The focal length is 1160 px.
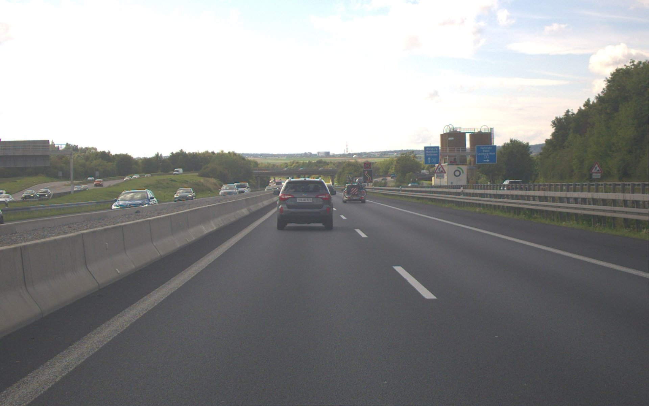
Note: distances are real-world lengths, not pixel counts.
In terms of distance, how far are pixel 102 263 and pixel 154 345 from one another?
603cm

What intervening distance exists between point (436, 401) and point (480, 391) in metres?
0.50

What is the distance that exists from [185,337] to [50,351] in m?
1.47

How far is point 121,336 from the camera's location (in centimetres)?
1153

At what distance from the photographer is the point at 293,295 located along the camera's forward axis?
51.8 feet

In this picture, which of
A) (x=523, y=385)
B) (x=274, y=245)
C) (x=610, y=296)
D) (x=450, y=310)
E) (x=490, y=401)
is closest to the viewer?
(x=490, y=401)

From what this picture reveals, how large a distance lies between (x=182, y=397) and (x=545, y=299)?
805cm

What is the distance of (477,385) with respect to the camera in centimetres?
878

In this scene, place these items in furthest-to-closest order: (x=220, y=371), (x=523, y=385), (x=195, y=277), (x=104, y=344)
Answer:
(x=195, y=277) > (x=104, y=344) > (x=220, y=371) > (x=523, y=385)

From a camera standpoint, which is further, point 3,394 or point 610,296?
point 610,296

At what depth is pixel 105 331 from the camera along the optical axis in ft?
39.0

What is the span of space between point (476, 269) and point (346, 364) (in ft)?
35.8

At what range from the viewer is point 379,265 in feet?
71.0

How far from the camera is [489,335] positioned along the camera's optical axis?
11.8 meters

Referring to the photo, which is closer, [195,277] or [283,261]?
[195,277]

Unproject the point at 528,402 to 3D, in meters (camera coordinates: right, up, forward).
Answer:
(1.45, -1.42, 8.17)

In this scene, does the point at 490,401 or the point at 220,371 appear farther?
the point at 220,371

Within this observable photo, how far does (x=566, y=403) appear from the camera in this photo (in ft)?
26.7

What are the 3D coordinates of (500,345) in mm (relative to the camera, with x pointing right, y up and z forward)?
(1694, -1378, 10992)

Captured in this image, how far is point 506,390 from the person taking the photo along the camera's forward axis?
867 centimetres

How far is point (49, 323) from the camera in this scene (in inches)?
490

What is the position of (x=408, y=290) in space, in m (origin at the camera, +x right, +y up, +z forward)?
(1.24, -1.31, 16.73)

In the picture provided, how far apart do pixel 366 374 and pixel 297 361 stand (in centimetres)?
79
